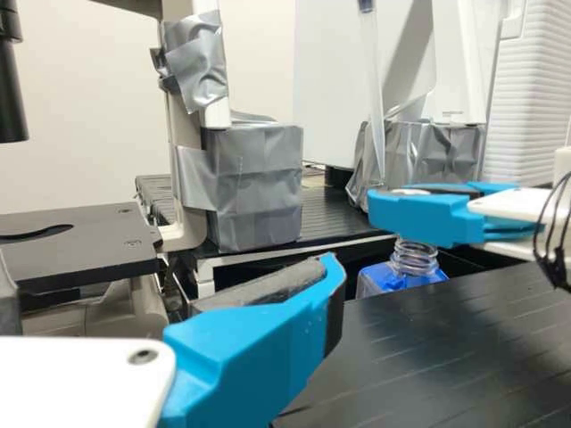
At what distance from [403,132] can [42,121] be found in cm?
90.3

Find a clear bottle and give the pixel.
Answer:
[405, 268]

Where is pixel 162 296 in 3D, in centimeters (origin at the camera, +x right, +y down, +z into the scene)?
(-11.9, 8.0, 37.9)

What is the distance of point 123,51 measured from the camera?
0.979m

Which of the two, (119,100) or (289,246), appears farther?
(119,100)

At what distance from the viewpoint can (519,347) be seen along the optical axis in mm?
225

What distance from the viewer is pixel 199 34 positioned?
29.9 cm

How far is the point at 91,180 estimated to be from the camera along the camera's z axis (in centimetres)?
102.1

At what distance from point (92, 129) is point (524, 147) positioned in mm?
946

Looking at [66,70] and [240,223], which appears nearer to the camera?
[240,223]

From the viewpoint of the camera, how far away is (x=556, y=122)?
47.6 cm

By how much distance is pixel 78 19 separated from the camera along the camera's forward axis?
932 millimetres

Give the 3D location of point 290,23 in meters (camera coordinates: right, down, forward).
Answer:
(0.014, -0.561, 1.150)

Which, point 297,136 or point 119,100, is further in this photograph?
point 119,100

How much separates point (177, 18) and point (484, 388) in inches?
12.56

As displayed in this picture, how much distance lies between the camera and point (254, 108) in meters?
1.149

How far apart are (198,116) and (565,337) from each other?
0.301m

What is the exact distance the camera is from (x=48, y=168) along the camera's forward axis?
3.219 ft
